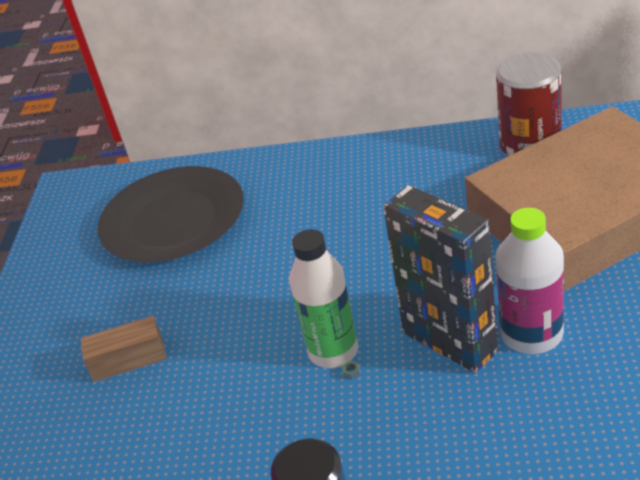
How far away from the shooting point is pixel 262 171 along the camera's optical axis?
4.005 ft

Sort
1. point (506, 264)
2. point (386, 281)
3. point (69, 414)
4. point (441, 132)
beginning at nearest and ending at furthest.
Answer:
point (506, 264) < point (69, 414) < point (386, 281) < point (441, 132)

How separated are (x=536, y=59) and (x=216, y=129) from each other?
71.4cm

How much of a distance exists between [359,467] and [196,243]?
1.225ft

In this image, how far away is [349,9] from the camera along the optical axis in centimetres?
151.8

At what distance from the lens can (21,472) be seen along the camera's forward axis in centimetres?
91.3

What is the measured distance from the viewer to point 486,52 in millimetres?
1562

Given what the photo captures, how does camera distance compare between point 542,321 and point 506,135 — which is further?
point 506,135

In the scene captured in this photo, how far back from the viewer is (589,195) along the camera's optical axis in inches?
39.31

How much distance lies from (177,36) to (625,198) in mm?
844

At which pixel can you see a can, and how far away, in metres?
(528,100), 1.085 metres

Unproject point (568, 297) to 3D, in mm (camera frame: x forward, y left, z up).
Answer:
(967, -252, -58)

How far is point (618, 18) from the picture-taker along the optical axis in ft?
4.973

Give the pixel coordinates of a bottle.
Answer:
[530,285]

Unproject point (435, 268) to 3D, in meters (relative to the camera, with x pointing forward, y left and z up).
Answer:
(0.857, -0.104, -0.026)

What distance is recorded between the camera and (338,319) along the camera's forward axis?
910 millimetres

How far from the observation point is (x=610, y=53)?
61.30 inches

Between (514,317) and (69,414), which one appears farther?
(69,414)

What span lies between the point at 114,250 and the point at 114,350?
0.615ft
